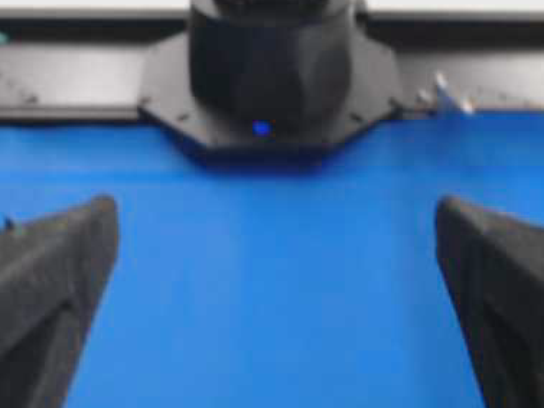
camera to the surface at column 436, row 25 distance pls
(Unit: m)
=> 0.817 m.
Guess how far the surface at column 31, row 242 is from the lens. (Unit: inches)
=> 5.2 in.
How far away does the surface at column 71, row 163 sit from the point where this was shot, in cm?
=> 65.0 cm.
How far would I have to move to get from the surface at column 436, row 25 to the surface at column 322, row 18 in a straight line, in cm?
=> 21.8 cm.
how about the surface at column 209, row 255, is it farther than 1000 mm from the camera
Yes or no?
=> No.
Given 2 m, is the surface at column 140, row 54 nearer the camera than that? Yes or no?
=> Yes.
